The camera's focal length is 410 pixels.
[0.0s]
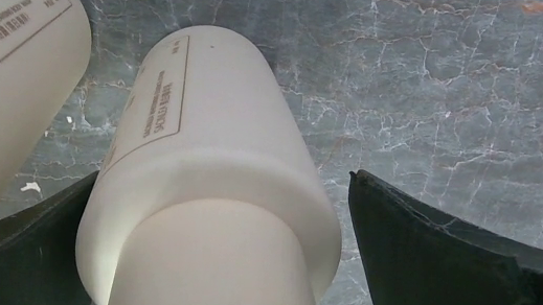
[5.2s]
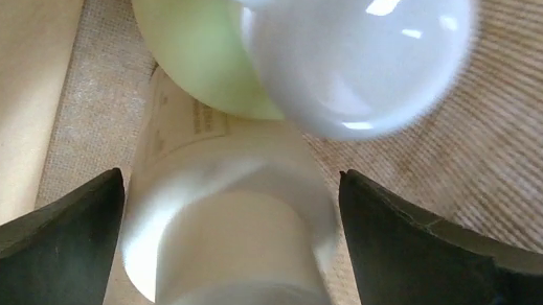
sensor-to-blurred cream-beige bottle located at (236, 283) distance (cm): 8.6
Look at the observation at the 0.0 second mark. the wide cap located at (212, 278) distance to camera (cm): 7.5
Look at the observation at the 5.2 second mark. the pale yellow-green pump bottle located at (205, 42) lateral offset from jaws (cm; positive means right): -0.6
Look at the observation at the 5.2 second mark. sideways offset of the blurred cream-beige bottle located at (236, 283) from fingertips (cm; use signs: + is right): 0.2
